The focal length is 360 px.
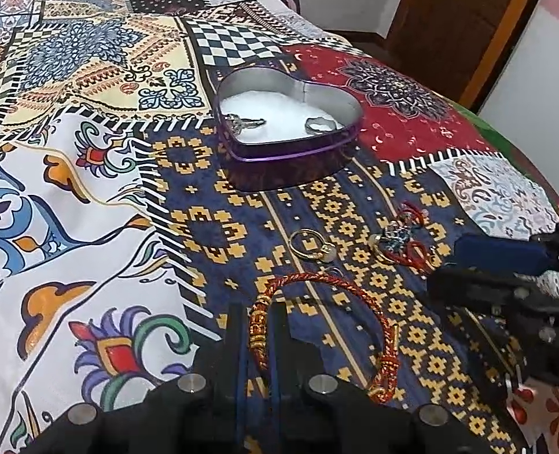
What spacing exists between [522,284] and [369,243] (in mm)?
90

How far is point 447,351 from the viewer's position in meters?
0.150

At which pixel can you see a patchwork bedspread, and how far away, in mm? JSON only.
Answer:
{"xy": [16, 176], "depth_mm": 150}

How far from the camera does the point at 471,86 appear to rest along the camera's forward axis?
1.057m

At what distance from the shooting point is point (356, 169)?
0.763 feet

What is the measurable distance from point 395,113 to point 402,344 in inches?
8.17

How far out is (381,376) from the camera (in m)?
0.140

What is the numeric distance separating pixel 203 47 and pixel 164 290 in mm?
266

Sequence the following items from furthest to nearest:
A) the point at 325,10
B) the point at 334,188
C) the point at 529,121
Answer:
the point at 325,10, the point at 529,121, the point at 334,188

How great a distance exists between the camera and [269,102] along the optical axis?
0.804 feet

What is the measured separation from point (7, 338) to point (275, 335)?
0.308 ft

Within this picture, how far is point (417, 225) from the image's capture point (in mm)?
208

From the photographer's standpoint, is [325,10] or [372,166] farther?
[325,10]

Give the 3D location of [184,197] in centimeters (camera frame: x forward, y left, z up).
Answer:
(19.5, 5.3, 1.7)

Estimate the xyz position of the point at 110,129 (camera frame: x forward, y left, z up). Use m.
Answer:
(0.216, 0.114, 0.066)

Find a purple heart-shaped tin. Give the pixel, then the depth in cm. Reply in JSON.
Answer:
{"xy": [288, 121], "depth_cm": 22.9}

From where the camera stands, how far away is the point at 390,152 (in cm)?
25.0

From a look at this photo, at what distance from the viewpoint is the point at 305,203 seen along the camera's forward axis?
211 mm

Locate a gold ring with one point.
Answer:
(308, 242)

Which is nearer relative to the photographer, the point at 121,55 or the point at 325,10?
the point at 121,55
